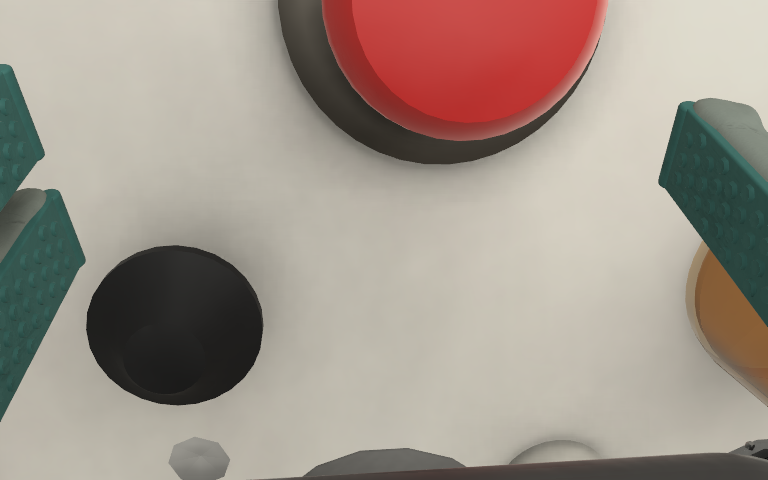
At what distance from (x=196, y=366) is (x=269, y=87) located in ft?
0.335

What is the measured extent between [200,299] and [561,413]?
17.6 cm

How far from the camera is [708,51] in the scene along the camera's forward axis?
25.5cm

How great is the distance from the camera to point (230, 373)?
22.0 cm

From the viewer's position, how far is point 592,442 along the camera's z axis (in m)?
0.308

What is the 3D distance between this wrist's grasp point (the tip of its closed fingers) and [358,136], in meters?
0.112

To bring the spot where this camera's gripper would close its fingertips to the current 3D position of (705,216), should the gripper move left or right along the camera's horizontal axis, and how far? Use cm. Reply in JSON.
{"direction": "right", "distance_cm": 6.2}

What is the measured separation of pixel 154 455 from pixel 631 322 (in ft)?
0.696

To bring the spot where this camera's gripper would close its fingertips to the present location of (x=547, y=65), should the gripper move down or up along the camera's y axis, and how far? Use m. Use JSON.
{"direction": "up", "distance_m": 0.035}

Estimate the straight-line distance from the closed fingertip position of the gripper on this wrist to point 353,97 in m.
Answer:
0.109

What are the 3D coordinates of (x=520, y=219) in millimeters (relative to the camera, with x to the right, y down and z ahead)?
(55, -8, 269)

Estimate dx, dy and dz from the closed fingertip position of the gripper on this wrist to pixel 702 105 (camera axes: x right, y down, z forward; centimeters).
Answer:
(6.3, -0.8, -0.8)

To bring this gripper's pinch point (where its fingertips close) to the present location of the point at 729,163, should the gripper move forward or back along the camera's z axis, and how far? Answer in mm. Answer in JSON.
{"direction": "back", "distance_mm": 20}

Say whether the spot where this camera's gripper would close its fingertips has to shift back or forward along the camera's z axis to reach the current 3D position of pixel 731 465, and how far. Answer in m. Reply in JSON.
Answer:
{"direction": "back", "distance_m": 0.108}

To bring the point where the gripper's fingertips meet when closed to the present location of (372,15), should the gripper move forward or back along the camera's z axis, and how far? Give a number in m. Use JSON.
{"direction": "forward", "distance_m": 0.058}

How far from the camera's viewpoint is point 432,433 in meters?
0.296

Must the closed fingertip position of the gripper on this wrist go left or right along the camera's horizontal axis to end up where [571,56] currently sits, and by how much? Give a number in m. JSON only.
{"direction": "right", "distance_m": 0.060}

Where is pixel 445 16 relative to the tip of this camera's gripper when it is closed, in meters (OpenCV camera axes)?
(0.021, -0.047, 0.058)

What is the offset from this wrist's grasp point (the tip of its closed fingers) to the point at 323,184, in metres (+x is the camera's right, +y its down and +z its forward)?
(-0.019, -0.005, 0.123)

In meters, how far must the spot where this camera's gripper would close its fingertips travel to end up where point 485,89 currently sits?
0.081
